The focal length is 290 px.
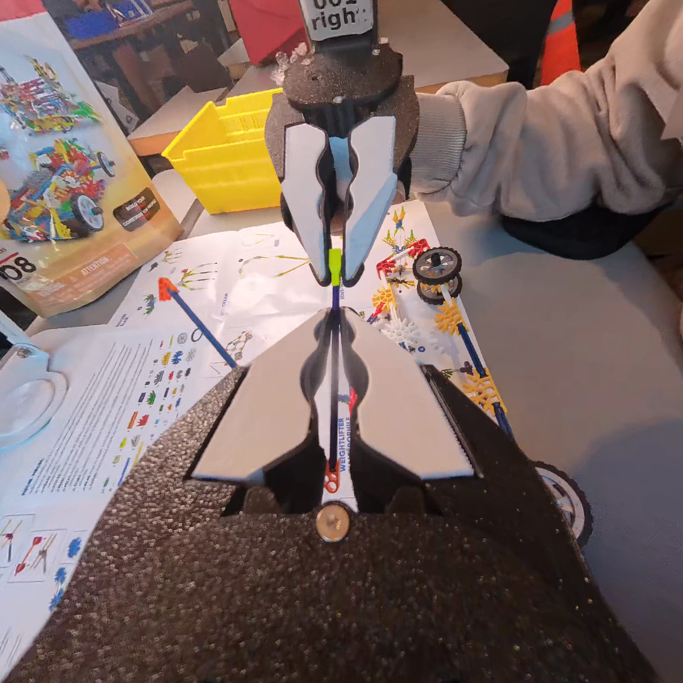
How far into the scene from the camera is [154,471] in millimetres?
64

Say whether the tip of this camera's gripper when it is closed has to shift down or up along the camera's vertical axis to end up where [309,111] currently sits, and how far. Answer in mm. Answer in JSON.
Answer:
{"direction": "up", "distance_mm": 125}

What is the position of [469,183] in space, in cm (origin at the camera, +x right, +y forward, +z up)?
(12.8, 28.7, 15.8)

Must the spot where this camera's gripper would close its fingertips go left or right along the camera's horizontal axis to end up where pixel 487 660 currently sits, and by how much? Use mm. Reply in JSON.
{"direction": "right", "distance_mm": 19}

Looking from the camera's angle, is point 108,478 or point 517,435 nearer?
point 517,435

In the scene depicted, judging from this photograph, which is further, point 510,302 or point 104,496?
point 510,302

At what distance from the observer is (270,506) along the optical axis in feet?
0.19

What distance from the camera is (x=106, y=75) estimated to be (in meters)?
2.40

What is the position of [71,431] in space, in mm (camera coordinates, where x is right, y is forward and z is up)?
(-268, 284, -89)

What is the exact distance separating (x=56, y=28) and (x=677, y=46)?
556 mm

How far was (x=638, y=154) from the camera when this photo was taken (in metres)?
0.26

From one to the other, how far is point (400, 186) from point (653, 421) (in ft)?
0.82

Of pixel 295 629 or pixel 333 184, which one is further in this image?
pixel 333 184

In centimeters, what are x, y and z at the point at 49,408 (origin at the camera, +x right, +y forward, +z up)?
(-30.7, 30.1, -7.1)

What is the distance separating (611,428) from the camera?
21.4 cm

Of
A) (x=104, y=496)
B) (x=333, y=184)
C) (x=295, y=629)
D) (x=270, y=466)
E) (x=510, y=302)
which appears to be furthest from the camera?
(x=510, y=302)

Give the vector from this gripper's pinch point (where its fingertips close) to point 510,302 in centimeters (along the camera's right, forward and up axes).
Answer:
(17.3, 14.1, 2.6)

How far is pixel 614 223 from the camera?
0.993 feet

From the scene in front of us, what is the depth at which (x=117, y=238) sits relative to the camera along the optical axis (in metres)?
0.40

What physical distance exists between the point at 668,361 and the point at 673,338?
0.089 feet

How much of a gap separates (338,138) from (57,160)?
14.38 inches

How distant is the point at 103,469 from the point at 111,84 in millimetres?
3588

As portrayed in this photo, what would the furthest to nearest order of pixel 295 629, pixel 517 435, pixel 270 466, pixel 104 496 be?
pixel 104 496 → pixel 517 435 → pixel 270 466 → pixel 295 629

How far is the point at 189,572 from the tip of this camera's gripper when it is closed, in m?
0.12

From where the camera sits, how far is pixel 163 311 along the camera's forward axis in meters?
0.37

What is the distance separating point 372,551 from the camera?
0.05 m

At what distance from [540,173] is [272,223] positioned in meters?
0.34
